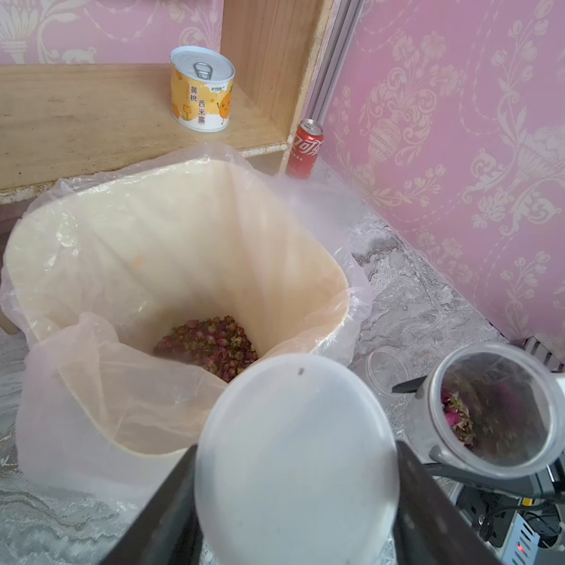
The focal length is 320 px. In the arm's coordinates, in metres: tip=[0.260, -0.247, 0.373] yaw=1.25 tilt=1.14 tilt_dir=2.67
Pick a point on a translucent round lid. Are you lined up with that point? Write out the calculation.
Translucent round lid: pixel (296, 459)
Where the gripper would land if it went straight down: (299, 457)
Gap right in the image ~ -0.005 m
Gap up in the image ~ -0.003 m
Image right, in the arm's axes = (cos(yaw), sin(yaw)) = (cos(1.25), sin(1.25)) = (0.315, 0.949)
Image up, in the arm's axes = (-sin(yaw), cos(yaw)) = (-0.949, 0.315)
Move = gap right * image right + gap up * image up = -0.005 * (0.315, 0.949) + (-0.003) * (-0.949, 0.315) = (0.001, -0.006) m
New position = tip + move = (0.260, -0.247) + (0.001, -0.006) = (0.261, -0.253) m
Length of the move = sqrt(0.001**2 + (-0.006)**2) = 0.006 m
Lined up (within 0.02 m)? 0.006 < 0.02, so yes
